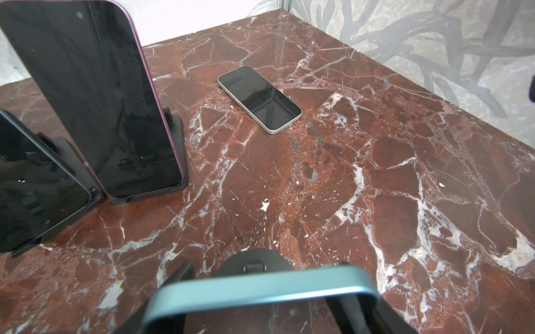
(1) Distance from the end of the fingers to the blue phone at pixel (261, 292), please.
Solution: I'd put it at 48 millimetres.
